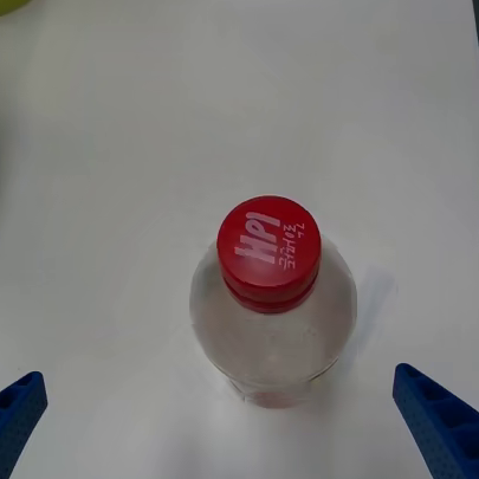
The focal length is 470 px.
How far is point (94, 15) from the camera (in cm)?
47.1
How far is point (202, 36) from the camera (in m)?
0.445
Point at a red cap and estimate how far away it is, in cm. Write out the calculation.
Location: (266, 254)
Endpoints: (269, 195), (269, 311)
Size in pixels = 311 − 195 = 116 px
Actual size ≈ 3.6 cm
Depth = focal length × actual size ÷ size in pixels = 470 × 3.6 ÷ 116 = 14.6 cm
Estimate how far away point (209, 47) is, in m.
0.438
